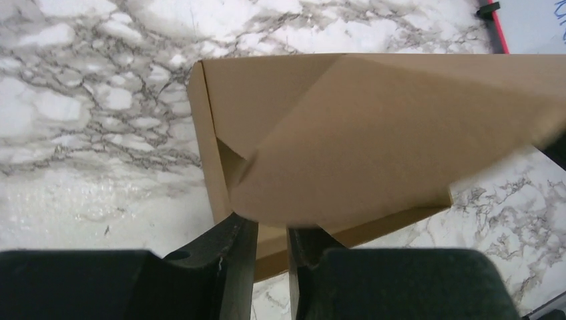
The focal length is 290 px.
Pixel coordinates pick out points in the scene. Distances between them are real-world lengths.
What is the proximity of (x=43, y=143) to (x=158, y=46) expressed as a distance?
0.132m

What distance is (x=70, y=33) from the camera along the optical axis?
9.97 inches

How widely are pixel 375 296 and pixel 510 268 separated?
584 mm

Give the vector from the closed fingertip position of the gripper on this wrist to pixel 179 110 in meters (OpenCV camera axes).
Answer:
(-0.097, -0.071, 0.134)

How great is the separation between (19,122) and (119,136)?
7.0 cm

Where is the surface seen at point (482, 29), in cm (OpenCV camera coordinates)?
(37.8, -25.8, 54.8)

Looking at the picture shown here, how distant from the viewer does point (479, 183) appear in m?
0.467

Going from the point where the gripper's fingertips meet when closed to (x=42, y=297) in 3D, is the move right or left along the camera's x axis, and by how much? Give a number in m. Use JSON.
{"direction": "left", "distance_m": 0.019}

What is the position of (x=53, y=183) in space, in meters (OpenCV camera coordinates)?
(-0.188, 0.016, 0.231)

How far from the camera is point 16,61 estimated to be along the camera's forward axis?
0.767 ft

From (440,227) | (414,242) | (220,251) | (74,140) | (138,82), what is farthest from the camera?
(440,227)

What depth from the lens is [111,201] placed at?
0.246 m

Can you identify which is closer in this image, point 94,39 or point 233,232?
point 233,232

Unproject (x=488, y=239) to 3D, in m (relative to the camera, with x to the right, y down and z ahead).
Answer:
(0.323, 0.120, 0.455)

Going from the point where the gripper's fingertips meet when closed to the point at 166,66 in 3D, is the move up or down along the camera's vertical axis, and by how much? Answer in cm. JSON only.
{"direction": "up", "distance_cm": 11.5}

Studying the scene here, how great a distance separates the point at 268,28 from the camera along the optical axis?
34.2 centimetres

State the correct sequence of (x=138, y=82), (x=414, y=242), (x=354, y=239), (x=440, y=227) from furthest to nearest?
1. (x=440, y=227)
2. (x=414, y=242)
3. (x=354, y=239)
4. (x=138, y=82)

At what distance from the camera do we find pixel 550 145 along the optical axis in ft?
0.767

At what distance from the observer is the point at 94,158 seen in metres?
0.246

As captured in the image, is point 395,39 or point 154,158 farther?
point 395,39

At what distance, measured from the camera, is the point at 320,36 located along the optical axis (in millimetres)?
374

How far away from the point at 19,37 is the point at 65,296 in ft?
1.011

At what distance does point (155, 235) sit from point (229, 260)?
0.710 feet

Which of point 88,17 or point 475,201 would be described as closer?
point 88,17

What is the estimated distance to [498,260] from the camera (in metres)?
0.456

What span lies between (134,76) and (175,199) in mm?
122

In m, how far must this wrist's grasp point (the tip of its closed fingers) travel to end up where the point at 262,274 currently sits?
0.149
